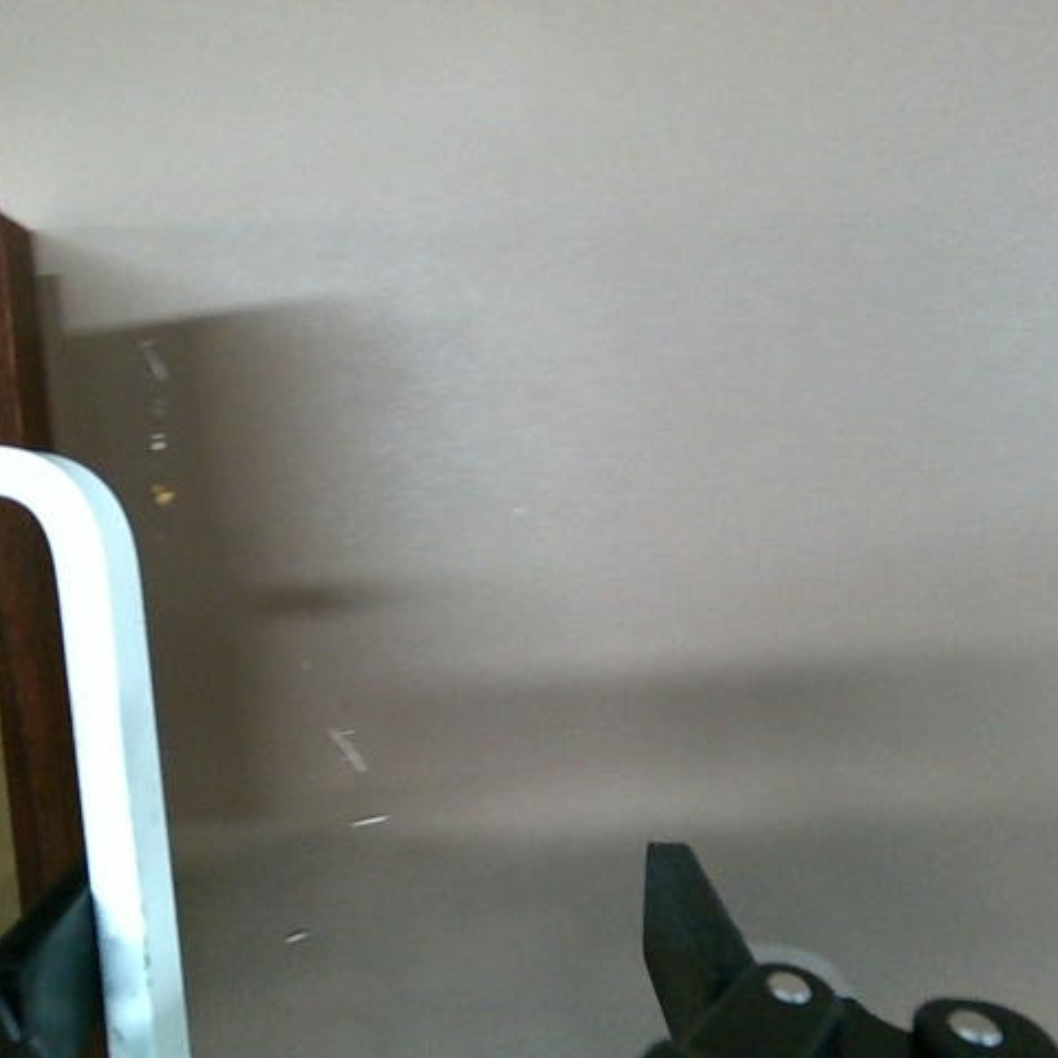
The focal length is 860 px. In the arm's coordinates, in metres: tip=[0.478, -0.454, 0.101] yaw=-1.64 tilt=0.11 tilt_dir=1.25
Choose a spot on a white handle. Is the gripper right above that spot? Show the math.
White handle: at (104, 730)
Going straight down, the gripper lands at: (454, 712)
Error right in the picture ≈ -0.036 m
Error up in the picture ≈ 0.037 m (measured in the arm's xy plane; from this camera angle, the point appears below the landing spot)
Picture right, in the arm's axes = (cos(yaw), sin(yaw)) = (cos(-1.64), sin(-1.64)) = (-0.069, -0.998)
Picture up, in the arm's axes = (-sin(yaw), cos(yaw)) = (0.998, -0.069)
Move = error right · picture right + error up · picture up = -0.036 · (-0.069, -0.998) + 0.037 · (0.998, -0.069) = (0.039, 0.033) m
Goal = tip + move = (0.478, -0.454) + (0.039, 0.033) = (0.517, -0.421) m
Distance to move = √(0.039² + 0.033²) = 0.051 m
Lined up (within 0.02 m)? 0.051 ≥ 0.02, so no
